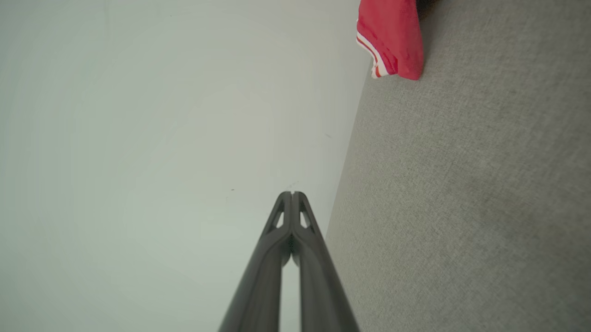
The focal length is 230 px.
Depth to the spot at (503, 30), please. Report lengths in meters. 0.135 meters, roughly.
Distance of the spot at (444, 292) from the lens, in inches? Close to 6.7 inches.
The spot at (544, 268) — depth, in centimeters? The depth is 10.7 centimeters.
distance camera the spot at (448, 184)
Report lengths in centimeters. Roughly 17.2 centimeters.
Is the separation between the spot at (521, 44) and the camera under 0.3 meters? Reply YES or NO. YES
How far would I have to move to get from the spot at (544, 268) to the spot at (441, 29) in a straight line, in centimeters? About 19.4 centimeters, straight-line.
